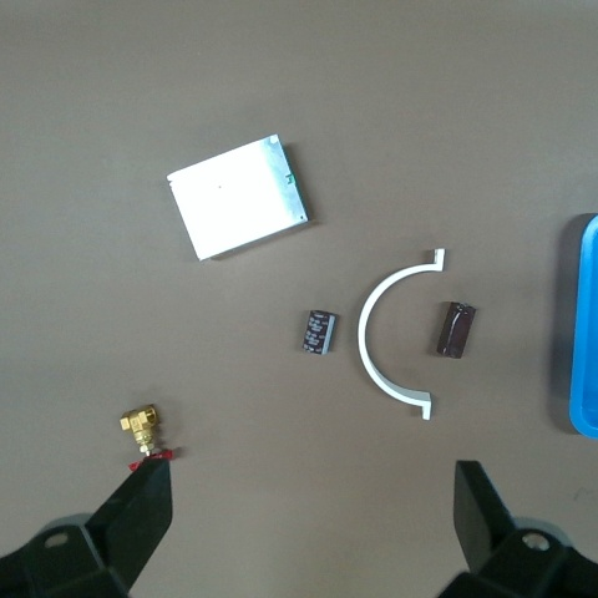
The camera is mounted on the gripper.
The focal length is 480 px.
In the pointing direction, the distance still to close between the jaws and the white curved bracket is 40 cm.
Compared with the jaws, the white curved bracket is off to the right.
